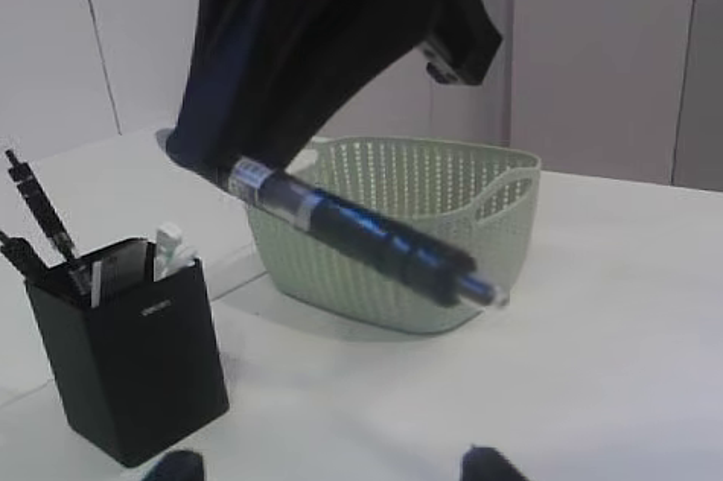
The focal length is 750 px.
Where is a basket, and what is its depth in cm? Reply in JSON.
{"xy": [417, 194], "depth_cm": 64.6}
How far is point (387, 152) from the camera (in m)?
0.65
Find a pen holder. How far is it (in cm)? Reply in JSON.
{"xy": [134, 359], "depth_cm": 40.9}
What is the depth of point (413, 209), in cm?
65.3
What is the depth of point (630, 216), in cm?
66.6
